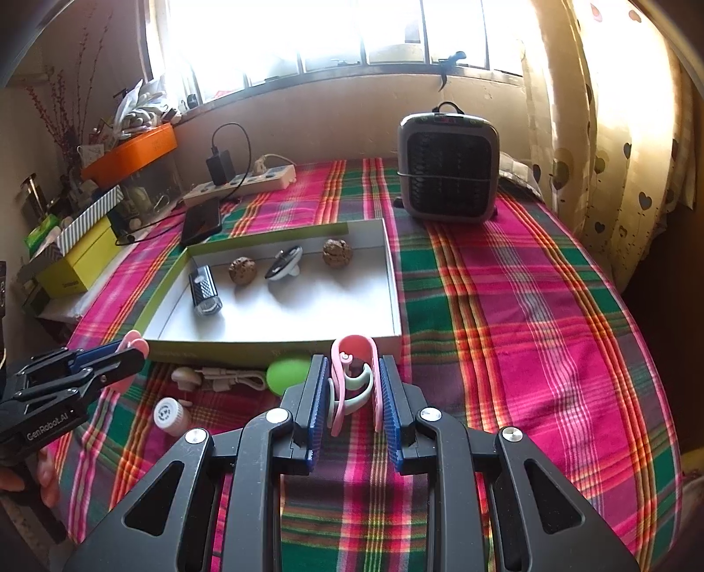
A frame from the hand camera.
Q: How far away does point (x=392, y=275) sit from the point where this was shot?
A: Approximately 206 millimetres.
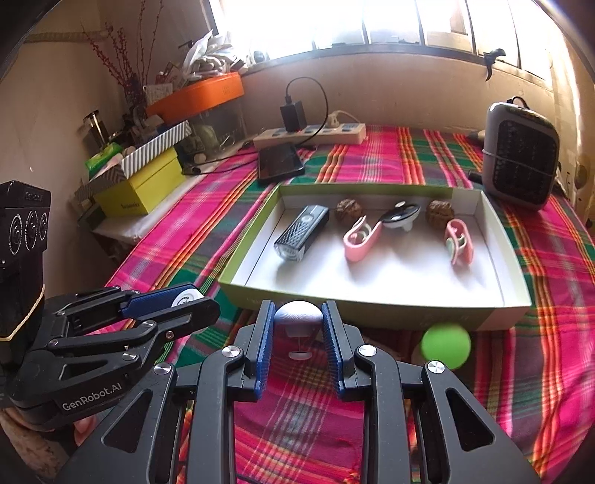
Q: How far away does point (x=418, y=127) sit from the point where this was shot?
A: Approximately 461 millimetres.
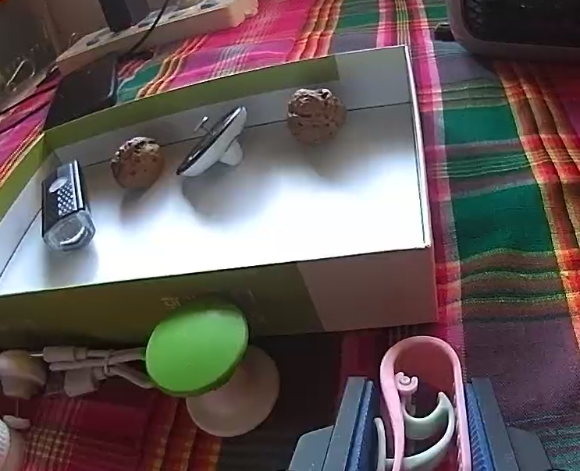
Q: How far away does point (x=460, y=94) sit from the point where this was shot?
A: Approximately 251 millimetres.
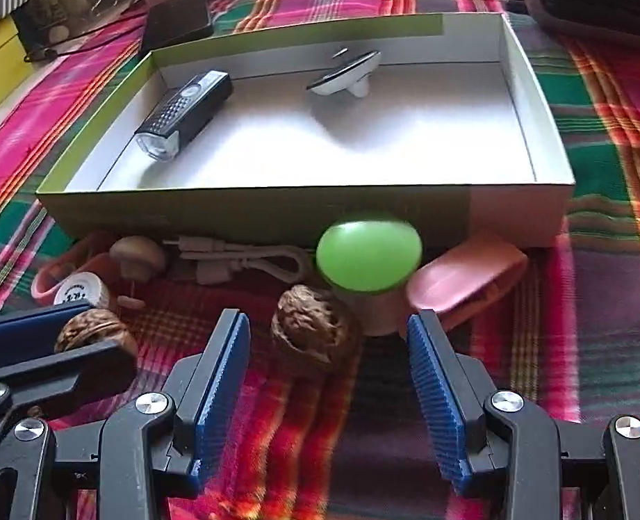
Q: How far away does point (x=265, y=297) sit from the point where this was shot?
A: Approximately 169 millimetres.
